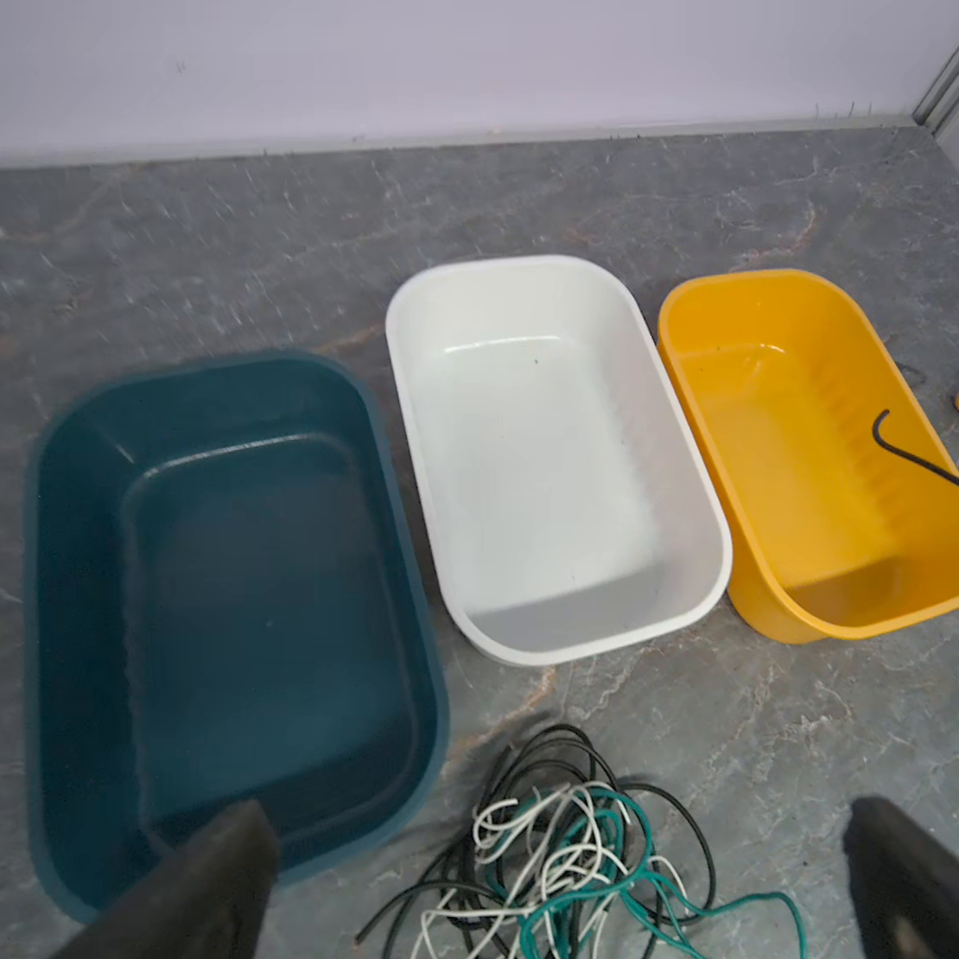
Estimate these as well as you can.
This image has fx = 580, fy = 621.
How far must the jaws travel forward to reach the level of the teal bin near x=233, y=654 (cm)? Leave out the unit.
19.1
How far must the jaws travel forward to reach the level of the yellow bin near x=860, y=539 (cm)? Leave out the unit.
30.3
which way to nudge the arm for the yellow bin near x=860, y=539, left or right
right
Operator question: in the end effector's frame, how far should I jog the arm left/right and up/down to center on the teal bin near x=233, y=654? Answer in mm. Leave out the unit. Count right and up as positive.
(-167, -121)
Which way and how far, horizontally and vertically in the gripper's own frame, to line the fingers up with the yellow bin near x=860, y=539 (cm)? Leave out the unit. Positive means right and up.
(23.1, -12.0)
